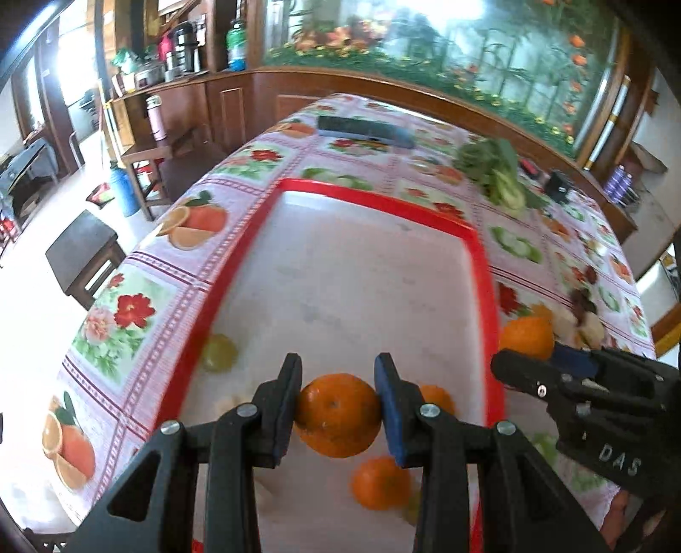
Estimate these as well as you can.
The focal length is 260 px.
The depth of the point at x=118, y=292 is 166 mm.
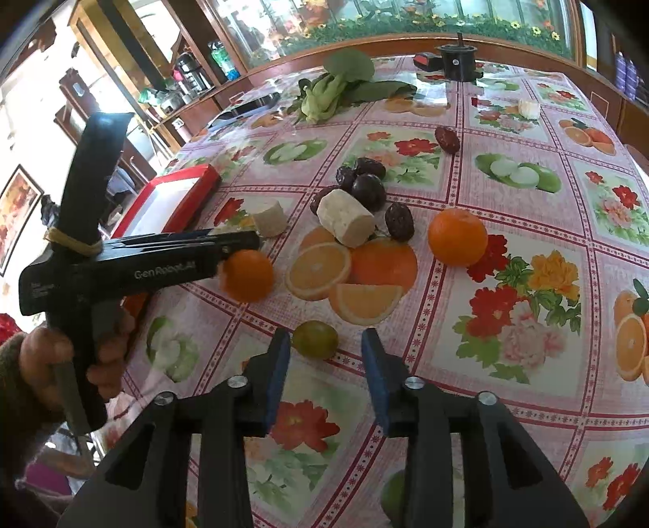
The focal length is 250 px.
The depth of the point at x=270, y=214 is 186 mm.
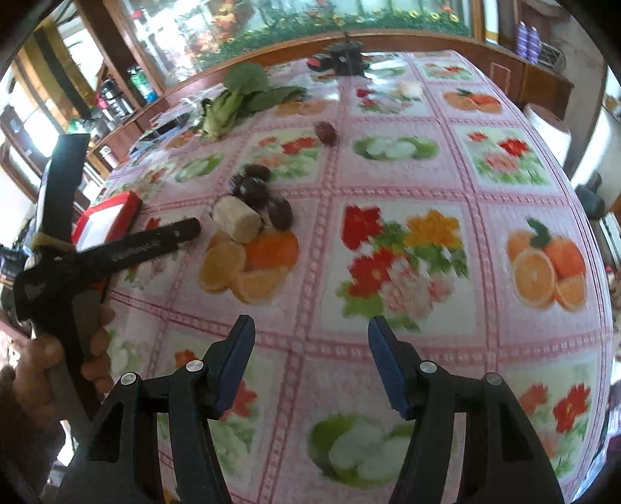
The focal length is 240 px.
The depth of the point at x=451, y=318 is 122 mm.
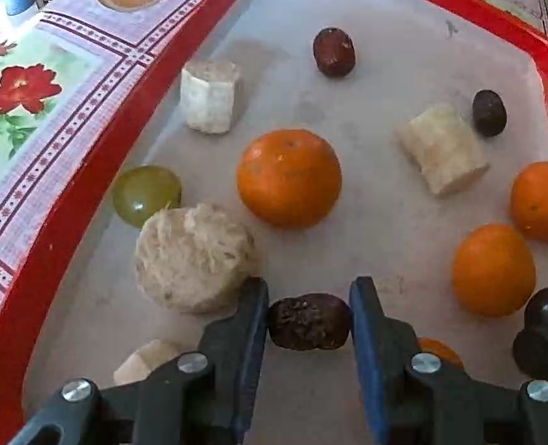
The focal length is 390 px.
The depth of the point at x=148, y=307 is 128 mm.
